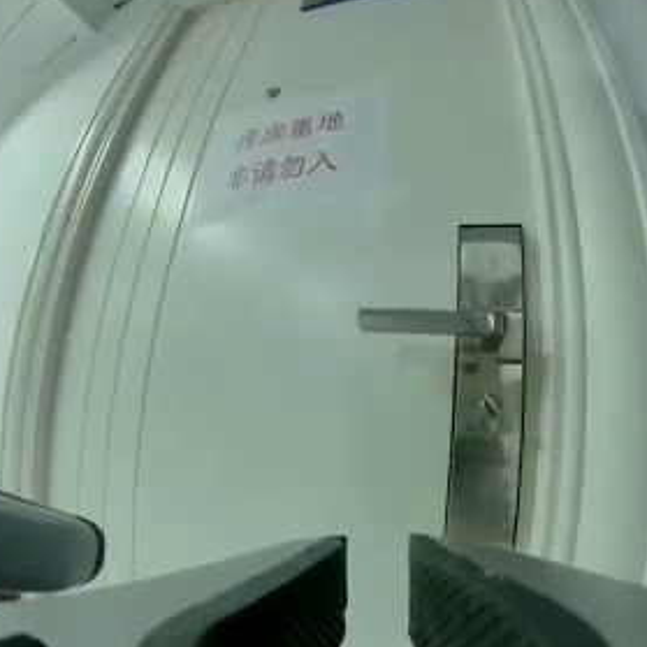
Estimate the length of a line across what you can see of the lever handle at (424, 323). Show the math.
Physical size ≈ 12.6 cm
Edge pixels: (358, 323), (497, 323)
Apparent size = 497 - 358 = 139 px
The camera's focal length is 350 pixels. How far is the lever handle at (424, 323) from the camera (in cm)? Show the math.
Distance = focal length × physical size / apparent size = 350 × 12.6 / 139 = 31.7 cm
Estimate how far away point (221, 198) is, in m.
0.481
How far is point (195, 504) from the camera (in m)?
0.414
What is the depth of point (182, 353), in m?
0.456
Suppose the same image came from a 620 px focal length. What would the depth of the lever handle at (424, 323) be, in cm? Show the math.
Distance = focal length × physical size / apparent size = 620 × 12.6 / 139 = 56.2 cm
